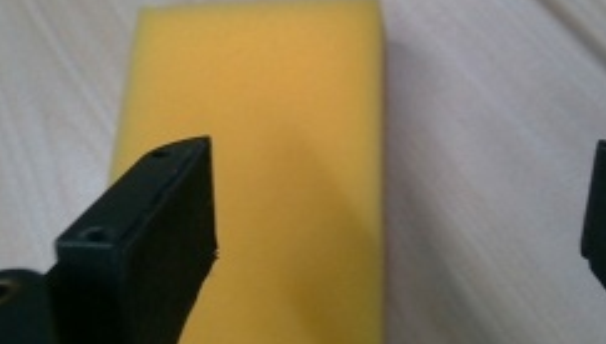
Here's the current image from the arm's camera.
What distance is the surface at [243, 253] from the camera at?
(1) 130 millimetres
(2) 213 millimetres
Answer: 1
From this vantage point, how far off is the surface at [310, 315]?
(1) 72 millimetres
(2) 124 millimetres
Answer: 2
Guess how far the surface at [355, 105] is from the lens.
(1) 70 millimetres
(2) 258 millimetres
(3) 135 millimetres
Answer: 3
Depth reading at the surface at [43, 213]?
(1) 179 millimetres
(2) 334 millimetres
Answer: 1
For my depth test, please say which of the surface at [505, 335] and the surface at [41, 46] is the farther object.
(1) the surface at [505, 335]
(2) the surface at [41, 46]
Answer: 2
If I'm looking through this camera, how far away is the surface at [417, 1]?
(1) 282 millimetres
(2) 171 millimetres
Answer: 2
